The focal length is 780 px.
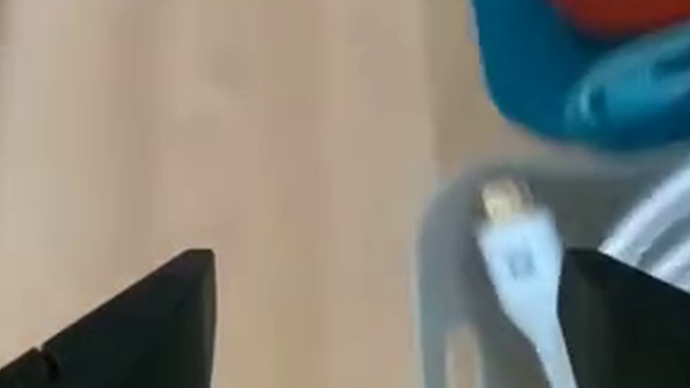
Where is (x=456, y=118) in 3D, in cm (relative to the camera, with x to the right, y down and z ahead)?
(4.1, -2.8, 28.9)

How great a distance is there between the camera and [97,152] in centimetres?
39.2

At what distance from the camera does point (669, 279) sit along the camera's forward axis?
6.70 inches

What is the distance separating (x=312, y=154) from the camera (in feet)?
1.05

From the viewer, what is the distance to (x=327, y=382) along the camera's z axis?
29.5 cm

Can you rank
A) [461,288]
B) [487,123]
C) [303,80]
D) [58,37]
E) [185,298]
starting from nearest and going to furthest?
1. [185,298]
2. [461,288]
3. [487,123]
4. [303,80]
5. [58,37]

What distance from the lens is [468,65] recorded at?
0.955 ft

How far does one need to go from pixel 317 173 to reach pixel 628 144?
0.14 meters

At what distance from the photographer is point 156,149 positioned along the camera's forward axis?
36.9cm

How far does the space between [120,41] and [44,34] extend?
2.72 inches

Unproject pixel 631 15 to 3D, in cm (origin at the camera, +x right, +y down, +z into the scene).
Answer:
(8.8, -5.5, 24.0)

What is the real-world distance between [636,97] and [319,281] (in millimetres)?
142

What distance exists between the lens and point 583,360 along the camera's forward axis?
0.10 meters

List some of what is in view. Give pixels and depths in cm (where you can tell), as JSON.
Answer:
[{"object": "white USB plug", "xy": [516, 257], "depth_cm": 19.4}, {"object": "white bin", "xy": [442, 348]}]

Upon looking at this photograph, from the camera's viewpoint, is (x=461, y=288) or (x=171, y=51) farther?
(x=171, y=51)

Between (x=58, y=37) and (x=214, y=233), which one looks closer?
(x=214, y=233)

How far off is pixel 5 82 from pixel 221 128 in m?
0.18

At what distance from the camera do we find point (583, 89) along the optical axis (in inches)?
8.73
